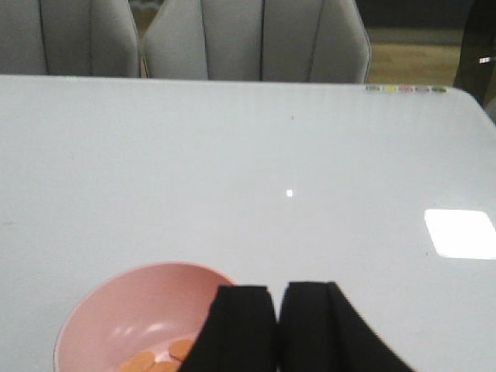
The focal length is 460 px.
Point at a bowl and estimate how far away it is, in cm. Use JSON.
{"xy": [154, 305], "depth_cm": 38.0}
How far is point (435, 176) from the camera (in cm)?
58.8
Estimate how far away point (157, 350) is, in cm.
37.1
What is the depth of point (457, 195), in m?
0.56
